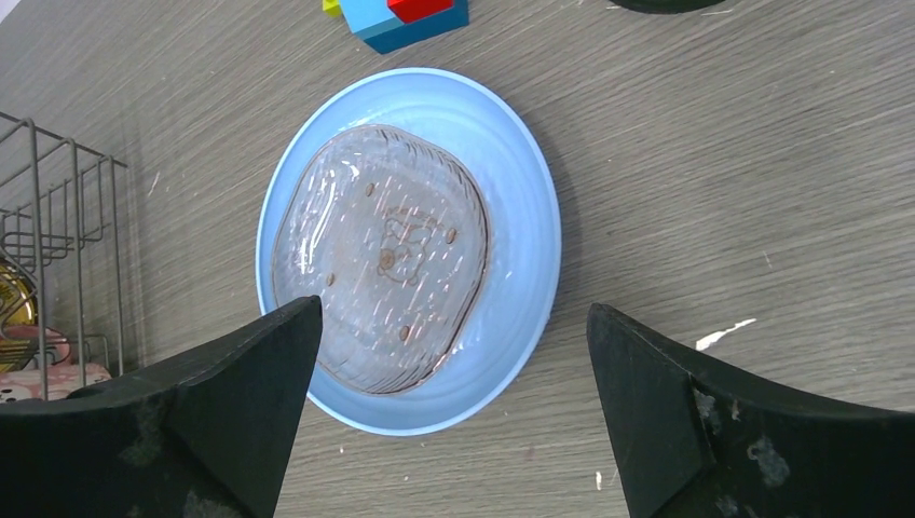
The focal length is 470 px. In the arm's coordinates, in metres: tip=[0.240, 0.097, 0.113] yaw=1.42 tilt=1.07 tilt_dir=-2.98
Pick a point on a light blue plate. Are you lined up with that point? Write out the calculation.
Light blue plate: at (427, 101)
Spot straight below the gripper: (533, 313)
Error right in the picture ≈ -0.061 m
Error up in the picture ≈ 0.115 m
Picture right, in the arm's axes = (cos(yaw), sin(yaw)) = (cos(1.42), sin(1.42)) = (0.150, 0.989)
Picture up, in the arm's axes = (-sin(yaw), cos(yaw)) = (-0.989, 0.150)
Move = error right × picture right + error up × picture up = -0.061 × (0.150, 0.989) + 0.115 × (-0.989, 0.150) = (-0.123, -0.043) m
New position = tip + move = (0.240, 0.097) + (-0.123, -0.043) = (0.117, 0.054) m
Distance to move = √((-0.123)² + (-0.043)²) = 0.130 m
Lined up (within 0.02 m)? 0.130 ≥ 0.02, so no
